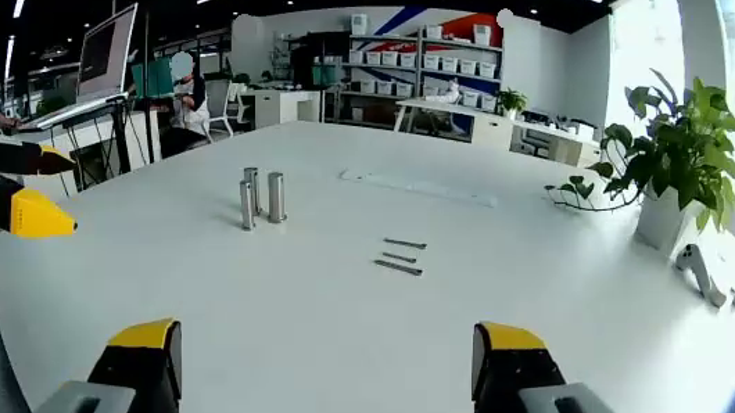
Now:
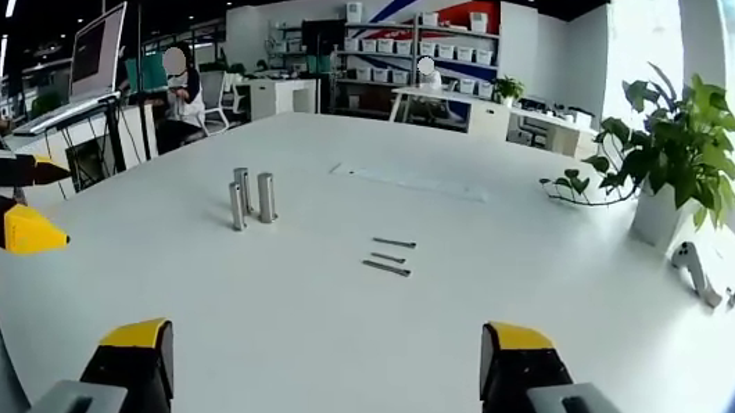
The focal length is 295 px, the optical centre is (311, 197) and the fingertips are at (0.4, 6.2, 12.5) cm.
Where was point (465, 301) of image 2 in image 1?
[470, 303]
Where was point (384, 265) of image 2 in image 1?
[395, 265]
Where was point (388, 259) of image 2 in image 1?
[399, 259]
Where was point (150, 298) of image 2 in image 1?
[157, 296]
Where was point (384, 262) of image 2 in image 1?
[395, 262]
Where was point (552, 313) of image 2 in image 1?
[557, 315]
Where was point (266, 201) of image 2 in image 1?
[276, 201]
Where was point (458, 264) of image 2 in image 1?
[467, 265]
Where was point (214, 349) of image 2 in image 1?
[223, 348]
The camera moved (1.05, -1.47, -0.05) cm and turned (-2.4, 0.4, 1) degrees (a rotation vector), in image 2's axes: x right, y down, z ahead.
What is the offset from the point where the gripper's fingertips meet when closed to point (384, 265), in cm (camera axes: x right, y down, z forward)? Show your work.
Same point in image 1: (395, 265)
Lens distortion: small
Without the rotation = (395, 265) rotated by (2.4, -0.4, -1) degrees = (393, 251)
Parallax in y = 251 - 265 = -14 px
Pixels from centre = 251 - 197 = 54 px
Depth = (focal length × move down - pixels from centre × move ahead) / parallax = (295 × (-1.47) - 54 × (-0.05)) / (-14) = (-433.65 - (-2.7)) / (-14) = -430.95 / (-14) = 30.8 cm
Right of the camera ≈ 7.9 cm
Down from the camera ≈ 7.5 cm
Offset = (right, down, depth) - fingertips = (7.9, 7.5, 30.8) - (0.4, 6.2, 12.5) = (7.5, 1.3, 18.3) cm
Would the fingertips close on that exact spot? no
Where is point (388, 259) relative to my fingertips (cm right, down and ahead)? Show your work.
Same point in image 1: (399, 259)
Lens distortion: small
Without the rotation = (399, 259) rotated by (2.4, -0.4, -1) degrees = (397, 245)
Parallax in y = 245 - 259 = -14 px
Pixels from centre = 245 - 197 = 48 px
Depth = (focal length × move down - pixels from centre × move ahead) / parallax = (295 × (-1.47) - 48 × (-0.05)) / (-14) = (-433.65 - (-2.4)) / (-14) = -431.25 / (-14) = 30.8 cm
Right of the camera ≈ 8.4 cm
Down from the camera ≈ 6.8 cm
Offset = (right, down, depth) - fingertips = (8.4, 6.8, 30.8) - (0.4, 6.2, 12.5) = (8.0, 0.6, 18.3) cm
Would the fingertips close on that exact spot? no
